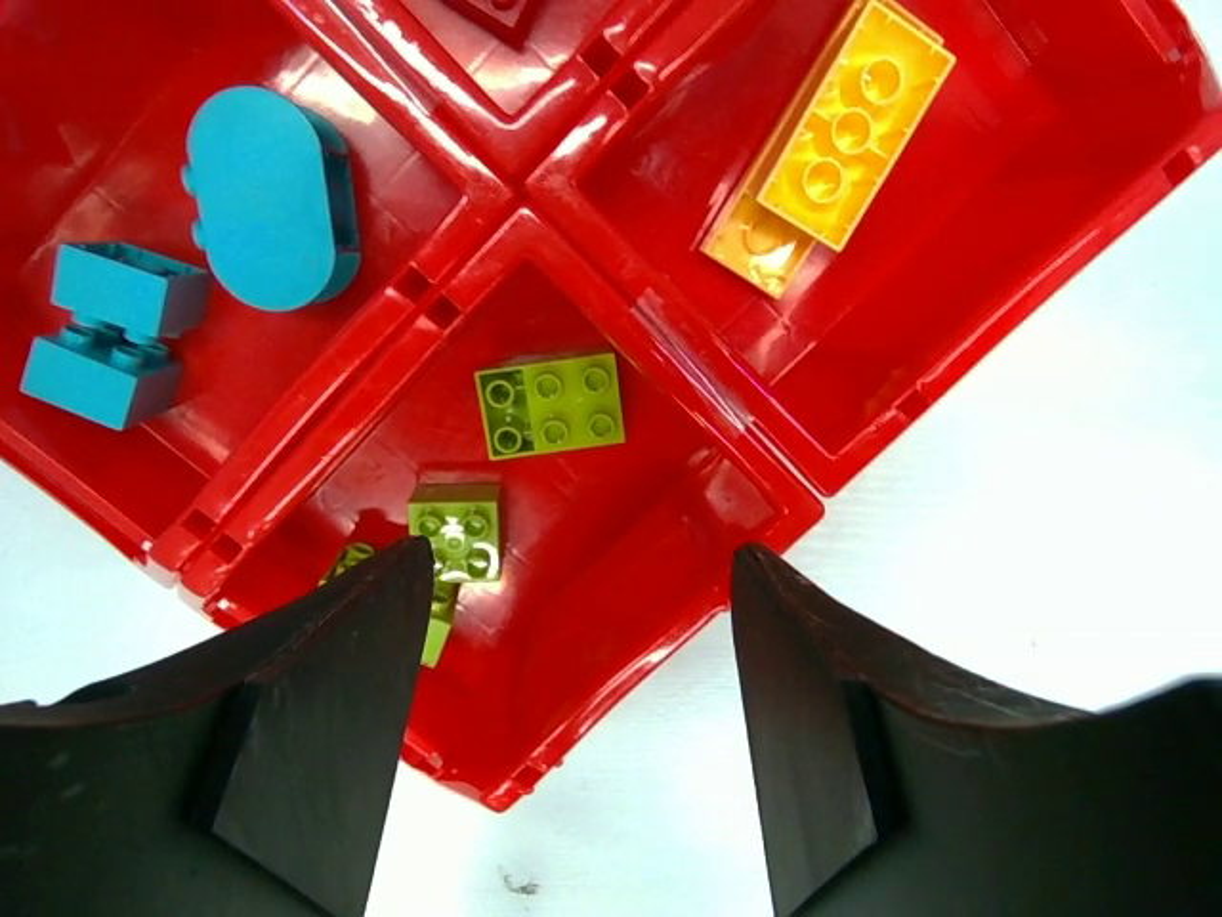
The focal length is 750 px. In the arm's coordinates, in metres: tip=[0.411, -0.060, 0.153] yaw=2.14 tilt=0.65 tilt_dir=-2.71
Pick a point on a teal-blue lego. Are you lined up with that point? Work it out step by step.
Teal-blue lego: pixel (270, 170)
Where the gripper would land if lowered vertically: (556, 444)
Offset right in the image ~ -0.082 m
Offset up in the image ~ 0.086 m
Image right, in the arm's axes = (cos(yaw), sin(yaw)) = (cos(2.14), sin(2.14)) = (-0.539, 0.842)
Image up, in the arm's axes = (-sin(yaw), cos(yaw)) = (-0.842, -0.539)
Move = offset right * image right + offset up * image up = -0.082 * (-0.539, 0.842) + 0.086 * (-0.842, -0.539) = (-0.028, -0.115) m
Target = tip + move = (0.411, -0.060) + (-0.028, -0.115) = (0.383, -0.175) m
Length of the move = sqrt((-0.028)**2 + (-0.115)**2) = 0.118 m
Lined up (within 0.02 m)? 0.118 >= 0.02, so no
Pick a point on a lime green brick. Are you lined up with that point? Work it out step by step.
Lime green brick: pixel (554, 405)
Where the gripper would land if lowered vertically: (556, 444)
Offset right in the image ~ 0.000 m
Offset up in the image ~ 0.013 m
Image right, in the arm's axes = (cos(yaw), sin(yaw)) = (cos(2.14), sin(2.14)) = (-0.539, 0.842)
Image up, in the arm's axes = (-sin(yaw), cos(yaw)) = (-0.842, -0.539)
Move = offset right * image right + offset up * image up = 0.000 * (-0.539, 0.842) + 0.013 * (-0.842, -0.539) = (-0.011, -0.007) m
Target = tip + move = (0.411, -0.060) + (-0.011, -0.007) = (0.400, -0.067) m
Length of the move = sqrt((-0.011)**2 + (-0.007)**2) = 0.013 m
Lined up (within 0.02 m)? 0.013 < 0.02, so yes
